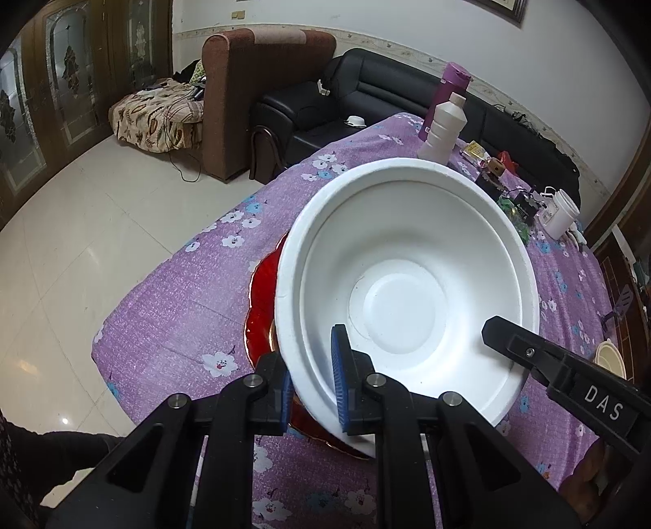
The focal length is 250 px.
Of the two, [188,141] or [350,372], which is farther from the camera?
[188,141]

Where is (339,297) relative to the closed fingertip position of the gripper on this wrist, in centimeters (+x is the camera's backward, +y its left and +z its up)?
(-0.8, -1.4, 1.8)

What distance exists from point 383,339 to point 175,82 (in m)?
2.837

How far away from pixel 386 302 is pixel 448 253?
0.180 ft

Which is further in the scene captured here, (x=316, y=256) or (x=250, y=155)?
(x=250, y=155)

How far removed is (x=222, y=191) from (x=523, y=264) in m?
1.548

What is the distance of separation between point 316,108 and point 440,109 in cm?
104.6

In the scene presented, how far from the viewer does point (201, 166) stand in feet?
5.002

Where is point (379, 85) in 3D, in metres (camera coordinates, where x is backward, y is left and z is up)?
(-1.226, -0.410, 1.131)

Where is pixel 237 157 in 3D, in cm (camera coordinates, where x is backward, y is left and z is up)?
(-136.9, 46.4, 66.2)

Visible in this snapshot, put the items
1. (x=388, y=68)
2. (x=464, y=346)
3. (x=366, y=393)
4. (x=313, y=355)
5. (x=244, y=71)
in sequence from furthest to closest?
(x=388, y=68) → (x=244, y=71) → (x=464, y=346) → (x=313, y=355) → (x=366, y=393)

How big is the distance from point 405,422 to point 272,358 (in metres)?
0.056

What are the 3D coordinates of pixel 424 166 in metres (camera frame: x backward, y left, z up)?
(-0.121, -0.061, 0.055)

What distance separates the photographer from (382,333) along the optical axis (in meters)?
0.145

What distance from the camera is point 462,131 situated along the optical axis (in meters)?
1.128

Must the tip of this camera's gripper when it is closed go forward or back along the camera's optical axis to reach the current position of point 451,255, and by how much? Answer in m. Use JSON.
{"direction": "forward", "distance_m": 0.020}

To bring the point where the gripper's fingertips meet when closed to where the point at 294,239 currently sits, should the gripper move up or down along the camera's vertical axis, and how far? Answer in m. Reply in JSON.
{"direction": "up", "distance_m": 0.046}

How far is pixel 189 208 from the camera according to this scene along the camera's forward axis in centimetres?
131.4

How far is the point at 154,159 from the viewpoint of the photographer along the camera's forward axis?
5.044ft

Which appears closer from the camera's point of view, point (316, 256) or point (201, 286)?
point (316, 256)

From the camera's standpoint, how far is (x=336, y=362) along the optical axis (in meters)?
0.095

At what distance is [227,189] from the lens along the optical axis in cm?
144.3

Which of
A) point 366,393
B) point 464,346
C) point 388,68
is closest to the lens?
point 366,393

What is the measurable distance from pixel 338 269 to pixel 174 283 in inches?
6.09

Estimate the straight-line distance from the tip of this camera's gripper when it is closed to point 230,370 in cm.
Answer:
8.5

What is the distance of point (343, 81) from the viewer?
1274 millimetres

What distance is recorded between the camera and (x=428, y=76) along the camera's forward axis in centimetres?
110.9
